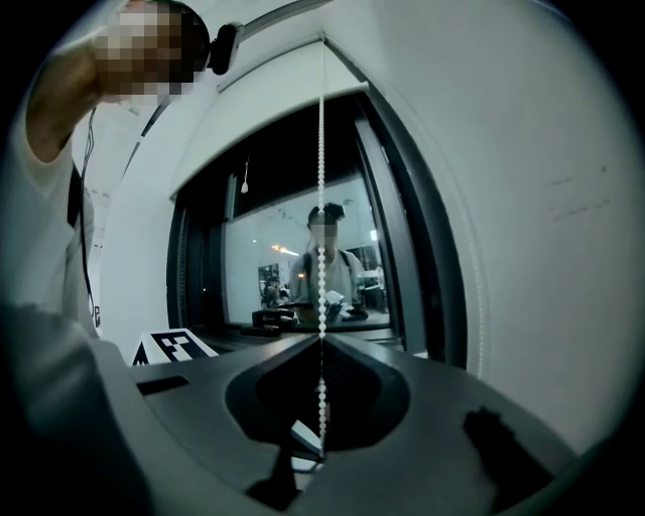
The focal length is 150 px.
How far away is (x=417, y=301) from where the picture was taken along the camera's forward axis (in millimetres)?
209

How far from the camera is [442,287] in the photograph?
0.552 ft

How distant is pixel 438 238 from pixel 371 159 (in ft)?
0.642

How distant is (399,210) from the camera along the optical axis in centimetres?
23.3

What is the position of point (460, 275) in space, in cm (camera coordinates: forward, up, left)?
(16.1, -2.3, -17.9)

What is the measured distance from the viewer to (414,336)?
203 mm

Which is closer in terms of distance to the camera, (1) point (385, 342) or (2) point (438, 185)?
(2) point (438, 185)

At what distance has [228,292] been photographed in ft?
1.918

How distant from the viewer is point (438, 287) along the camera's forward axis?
6.81 inches

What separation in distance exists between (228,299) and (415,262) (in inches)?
26.97

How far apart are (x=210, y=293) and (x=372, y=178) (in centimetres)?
67.9

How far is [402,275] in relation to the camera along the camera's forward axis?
0.728 ft

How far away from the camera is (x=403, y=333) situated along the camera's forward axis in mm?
216

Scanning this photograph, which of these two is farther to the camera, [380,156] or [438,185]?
[380,156]

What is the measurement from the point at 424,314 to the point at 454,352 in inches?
2.78

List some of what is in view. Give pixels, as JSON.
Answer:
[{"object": "pale band", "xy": [264, 103]}, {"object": "window", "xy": [292, 261]}]

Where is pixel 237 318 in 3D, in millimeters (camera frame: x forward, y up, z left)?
(554, -250, 357)
